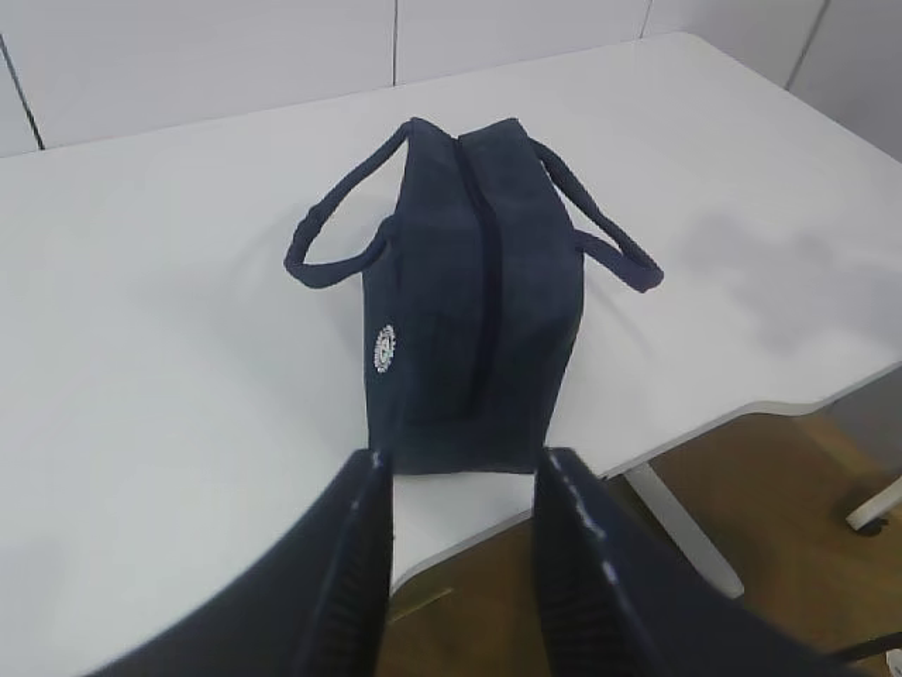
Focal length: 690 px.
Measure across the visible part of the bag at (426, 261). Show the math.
True span ≈ 21.6 cm
Endpoints: (348, 176), (554, 400)
Span in pixels = √((554 - 348)² + (400 - 176)²) = 304 px
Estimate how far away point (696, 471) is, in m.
1.406
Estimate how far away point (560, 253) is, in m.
0.404
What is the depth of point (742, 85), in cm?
95.5
